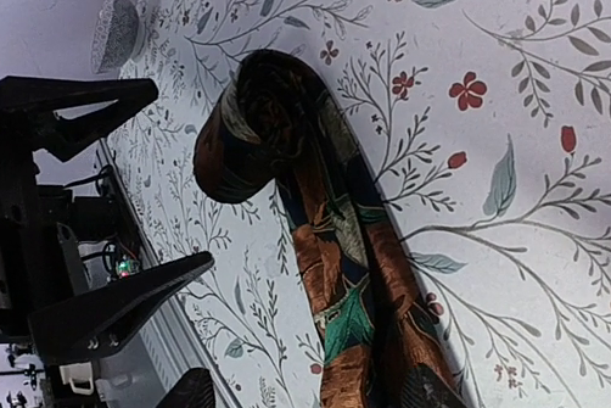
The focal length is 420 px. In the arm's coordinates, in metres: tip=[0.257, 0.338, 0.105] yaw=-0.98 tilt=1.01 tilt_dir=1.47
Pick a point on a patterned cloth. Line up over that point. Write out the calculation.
Patterned cloth: pixel (278, 127)
Going straight down, the gripper lands at: (485, 313)
Error right in the picture ≈ -0.099 m
Error up in the picture ≈ 0.092 m
Picture right, in the arm's axes = (cos(yaw), sin(yaw)) = (cos(-0.98), sin(-0.98)) = (0.557, -0.830)
Picture up, in the arm's axes = (-sin(yaw), cos(yaw)) = (0.830, 0.557)
Move = error right × picture right + error up × picture up = -0.099 × (0.557, -0.830) + 0.092 × (0.830, 0.557) = (0.021, 0.133) m
Target = tip + move = (0.257, 0.338) + (0.021, 0.133) = (0.278, 0.471) m
Length of the move = √(0.021² + 0.133²) = 0.135 m
Lined up to begin with (within 0.02 m)? 0.135 ≥ 0.02, so no
